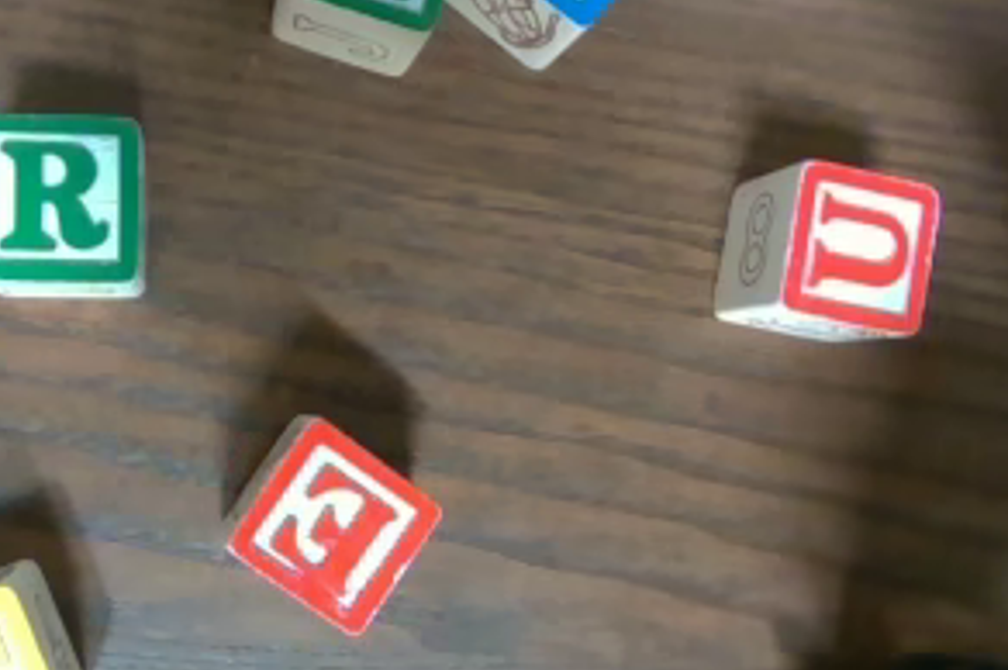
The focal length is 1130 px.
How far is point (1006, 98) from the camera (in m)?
0.254
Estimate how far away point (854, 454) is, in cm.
25.0
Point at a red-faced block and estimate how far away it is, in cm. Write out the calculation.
Pixel: (333, 523)
Opposite edges: (260, 475), (400, 575)
Apparent span = sqrt((400 - 260)**2 + (575 - 475)**2) = 172 px
True span ~ 3.2 cm
Depth = focal length * true span / apparent span = 1130 * 3.2 / 172 = 21.0 cm
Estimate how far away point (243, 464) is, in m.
0.232
